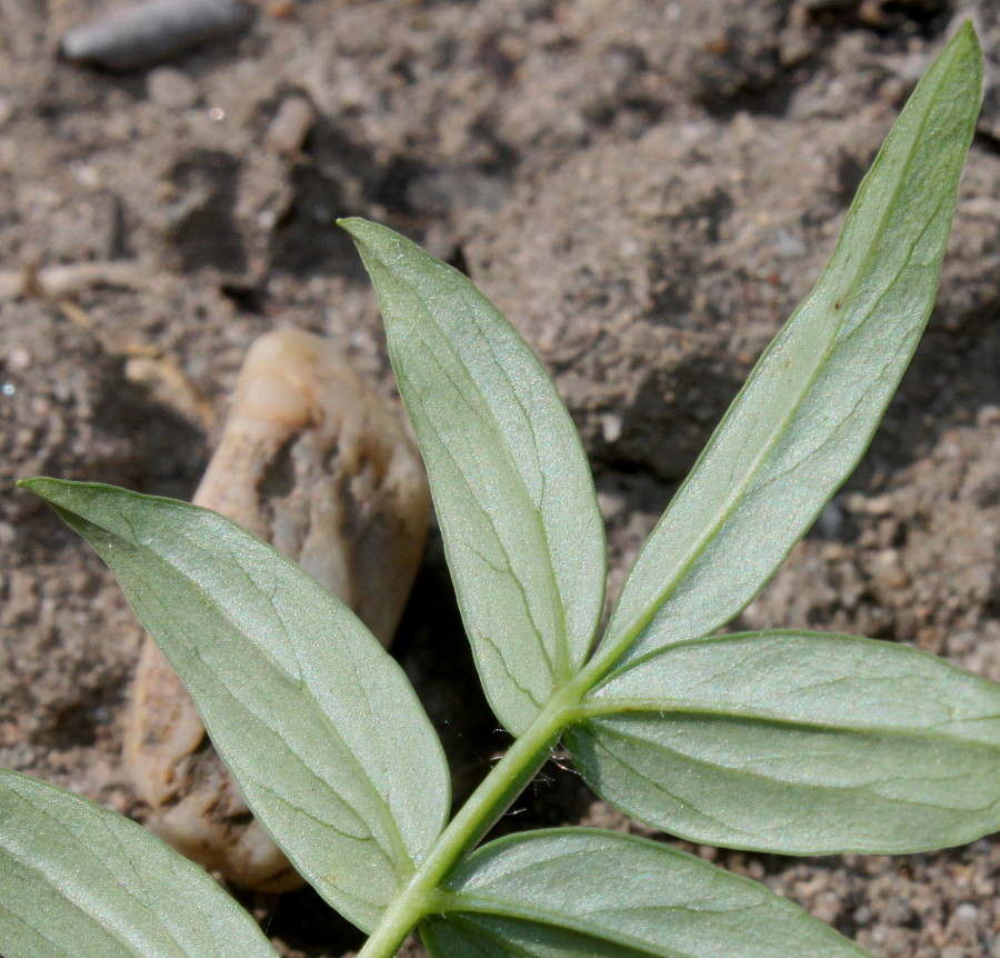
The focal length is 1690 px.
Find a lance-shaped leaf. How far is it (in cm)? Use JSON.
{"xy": [812, 379], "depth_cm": 10.1}
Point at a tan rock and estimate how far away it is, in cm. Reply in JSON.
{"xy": [311, 516], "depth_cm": 12.7}
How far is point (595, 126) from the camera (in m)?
0.158
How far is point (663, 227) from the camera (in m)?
0.145
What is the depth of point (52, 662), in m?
0.131
